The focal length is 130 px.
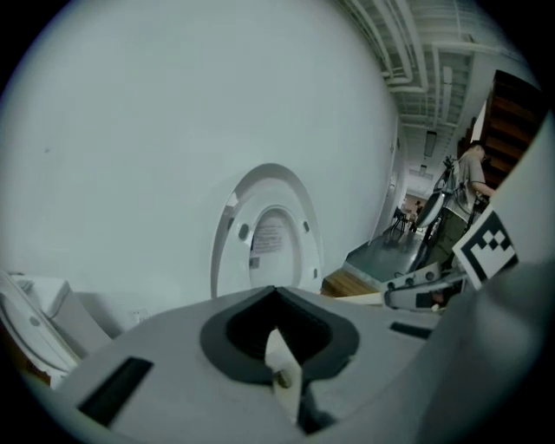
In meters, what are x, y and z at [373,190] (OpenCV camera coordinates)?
(1.039, -0.350, 1.197)

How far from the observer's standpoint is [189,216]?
13.34 inches

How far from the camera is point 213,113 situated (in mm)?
276

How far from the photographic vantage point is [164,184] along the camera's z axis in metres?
0.273

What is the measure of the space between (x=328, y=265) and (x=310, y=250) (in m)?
0.754

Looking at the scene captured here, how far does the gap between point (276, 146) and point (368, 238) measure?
6.411ft

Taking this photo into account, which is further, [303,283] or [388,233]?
[388,233]

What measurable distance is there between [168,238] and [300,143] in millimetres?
570

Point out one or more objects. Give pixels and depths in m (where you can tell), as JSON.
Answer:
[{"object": "person", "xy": [473, 174]}, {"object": "raised lid", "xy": [270, 235], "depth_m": 0.434}]

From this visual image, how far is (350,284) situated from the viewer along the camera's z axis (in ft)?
3.521

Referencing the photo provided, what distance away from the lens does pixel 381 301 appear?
0.152 meters

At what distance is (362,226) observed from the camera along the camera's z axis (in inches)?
51.52

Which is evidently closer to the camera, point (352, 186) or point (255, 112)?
point (255, 112)

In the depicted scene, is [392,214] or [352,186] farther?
[392,214]

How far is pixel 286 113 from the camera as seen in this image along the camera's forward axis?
0.393 m

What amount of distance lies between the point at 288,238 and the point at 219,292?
11.49 inches

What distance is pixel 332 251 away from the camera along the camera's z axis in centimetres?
101.2

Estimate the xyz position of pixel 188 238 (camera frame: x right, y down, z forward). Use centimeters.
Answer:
(-26.8, 4.7, 35.6)
